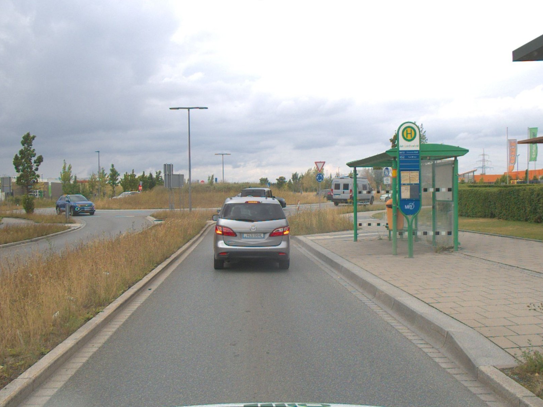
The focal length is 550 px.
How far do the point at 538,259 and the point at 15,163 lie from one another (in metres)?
37.9

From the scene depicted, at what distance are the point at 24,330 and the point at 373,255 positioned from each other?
9015mm

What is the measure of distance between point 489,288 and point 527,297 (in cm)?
91

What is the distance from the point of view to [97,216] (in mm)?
40949

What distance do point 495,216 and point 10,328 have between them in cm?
2442

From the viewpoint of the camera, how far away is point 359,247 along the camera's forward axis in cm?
1529

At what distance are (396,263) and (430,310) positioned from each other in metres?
4.81

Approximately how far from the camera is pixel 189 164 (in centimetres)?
3655

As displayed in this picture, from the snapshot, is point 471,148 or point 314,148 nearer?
point 471,148

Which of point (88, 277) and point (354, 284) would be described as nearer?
point (88, 277)

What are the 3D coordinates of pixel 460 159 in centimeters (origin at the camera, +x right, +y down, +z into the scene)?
(456, -101, 1334)

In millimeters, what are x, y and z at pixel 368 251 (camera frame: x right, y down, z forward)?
(2496, 1185, 14167)

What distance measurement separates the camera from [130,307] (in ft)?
25.7

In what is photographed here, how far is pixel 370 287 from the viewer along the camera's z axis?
30.9 feet

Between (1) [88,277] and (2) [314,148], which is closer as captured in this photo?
(1) [88,277]

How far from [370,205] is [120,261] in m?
33.9

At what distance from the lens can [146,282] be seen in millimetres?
9626

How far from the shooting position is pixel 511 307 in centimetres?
690

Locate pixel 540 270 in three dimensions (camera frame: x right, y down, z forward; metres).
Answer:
(4.63, 1.11, 9.58)

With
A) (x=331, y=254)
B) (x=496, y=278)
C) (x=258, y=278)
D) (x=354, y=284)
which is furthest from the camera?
(x=331, y=254)

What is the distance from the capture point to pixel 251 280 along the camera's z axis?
10.7 m

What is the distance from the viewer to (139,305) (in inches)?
319

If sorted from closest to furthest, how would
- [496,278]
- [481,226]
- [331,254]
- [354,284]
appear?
[496,278], [354,284], [331,254], [481,226]
